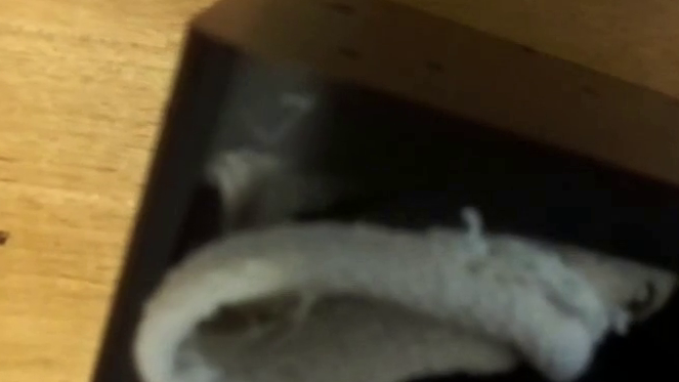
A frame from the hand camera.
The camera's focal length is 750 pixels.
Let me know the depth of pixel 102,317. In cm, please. approximately 23.7 centimetres
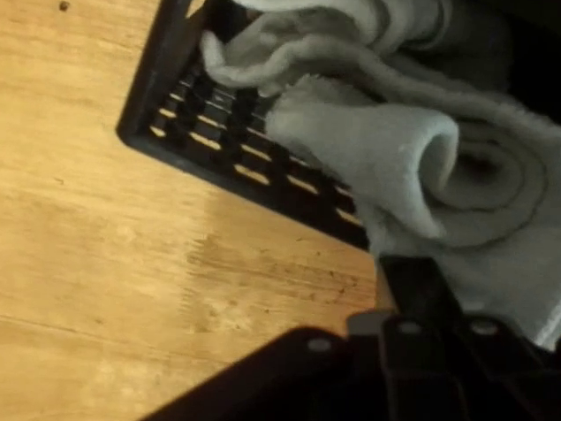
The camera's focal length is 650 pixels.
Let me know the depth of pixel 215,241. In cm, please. approximately 32.4 centimetres
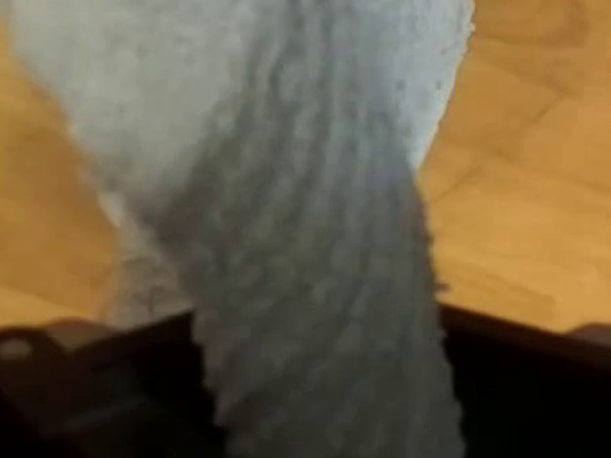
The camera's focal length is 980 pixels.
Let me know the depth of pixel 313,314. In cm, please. approximately 11.4 centimetres
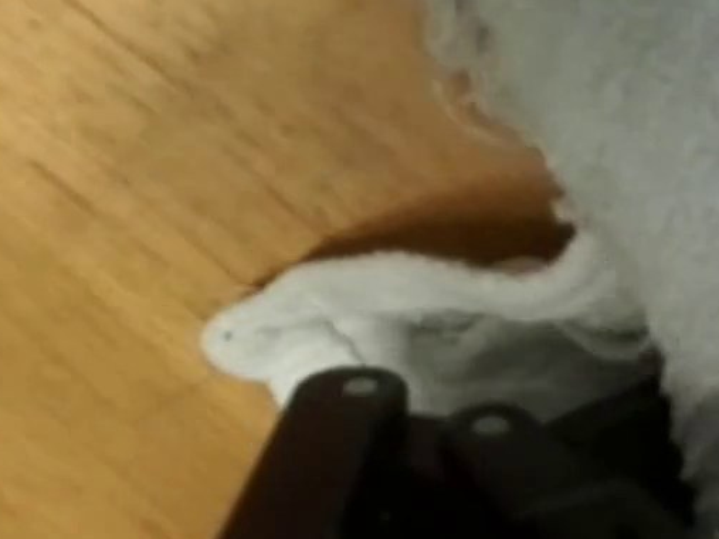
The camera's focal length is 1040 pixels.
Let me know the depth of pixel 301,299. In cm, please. approximately 16.6 centimetres
